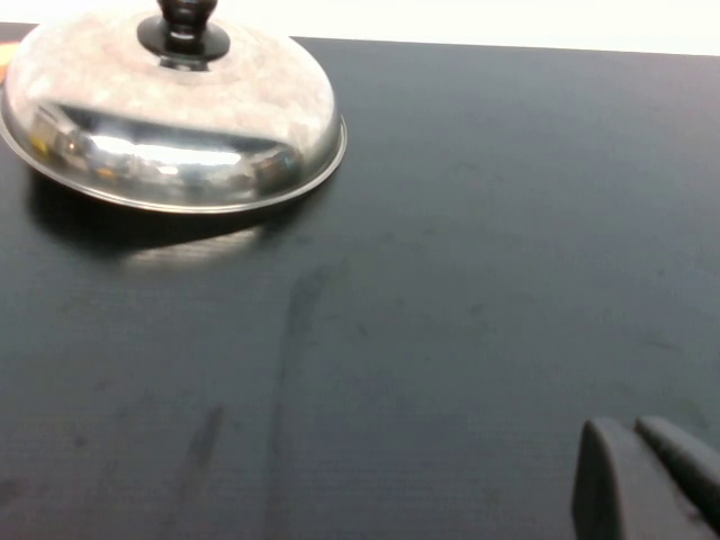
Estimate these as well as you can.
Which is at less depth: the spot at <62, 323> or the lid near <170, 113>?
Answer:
The spot at <62, 323> is the nearer one.
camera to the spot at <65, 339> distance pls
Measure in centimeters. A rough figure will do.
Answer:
32 centimeters or so.
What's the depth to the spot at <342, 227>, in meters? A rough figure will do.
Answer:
About 0.41 meters.
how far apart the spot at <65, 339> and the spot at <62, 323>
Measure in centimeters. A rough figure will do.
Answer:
Somewhere around 1 centimeter.
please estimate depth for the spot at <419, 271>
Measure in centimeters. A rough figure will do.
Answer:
I'd say 39 centimeters.
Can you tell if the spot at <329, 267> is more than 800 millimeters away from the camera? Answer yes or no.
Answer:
no
